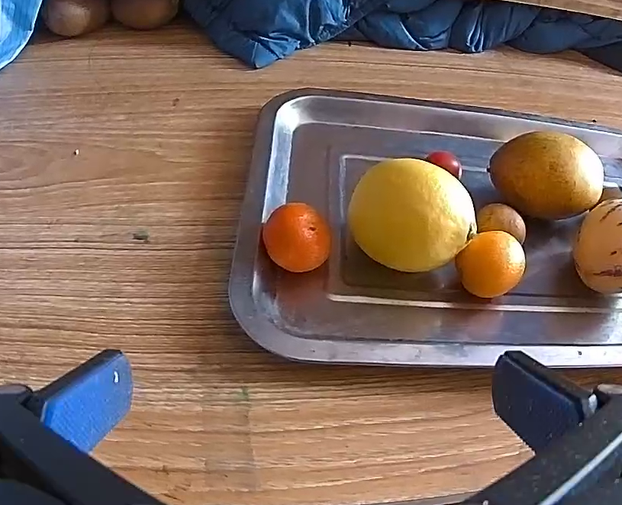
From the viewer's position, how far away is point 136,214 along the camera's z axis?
0.994 feet

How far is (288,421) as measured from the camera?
0.23 m

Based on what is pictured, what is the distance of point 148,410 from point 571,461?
19.5cm

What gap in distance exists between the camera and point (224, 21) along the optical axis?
420 millimetres

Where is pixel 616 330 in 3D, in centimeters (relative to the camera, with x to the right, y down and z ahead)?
(16.6, 4.5, 27.6)

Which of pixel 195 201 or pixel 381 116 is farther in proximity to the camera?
pixel 381 116

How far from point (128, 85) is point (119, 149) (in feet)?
0.25

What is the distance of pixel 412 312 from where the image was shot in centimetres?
27.6

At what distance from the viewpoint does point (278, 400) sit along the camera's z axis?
0.786ft

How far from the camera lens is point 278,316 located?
0.27m

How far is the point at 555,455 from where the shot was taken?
7.2 cm

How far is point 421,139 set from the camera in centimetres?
36.8

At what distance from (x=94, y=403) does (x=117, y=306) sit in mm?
158

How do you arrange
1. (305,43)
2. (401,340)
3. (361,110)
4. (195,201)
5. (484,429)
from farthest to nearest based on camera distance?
(305,43), (361,110), (195,201), (401,340), (484,429)

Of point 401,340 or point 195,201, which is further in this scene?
point 195,201

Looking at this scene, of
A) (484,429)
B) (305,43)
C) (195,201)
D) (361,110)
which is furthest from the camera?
(305,43)

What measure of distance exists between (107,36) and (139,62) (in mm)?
58

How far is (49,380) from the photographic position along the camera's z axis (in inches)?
9.07

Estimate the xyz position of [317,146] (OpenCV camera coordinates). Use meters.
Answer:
(0.004, -0.067, 0.354)

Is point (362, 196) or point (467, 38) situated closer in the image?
point (362, 196)

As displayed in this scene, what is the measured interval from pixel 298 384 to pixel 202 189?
13.3 centimetres

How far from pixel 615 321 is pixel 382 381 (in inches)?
5.53

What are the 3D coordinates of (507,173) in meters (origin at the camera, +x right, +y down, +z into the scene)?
(0.113, -0.044, 0.309)
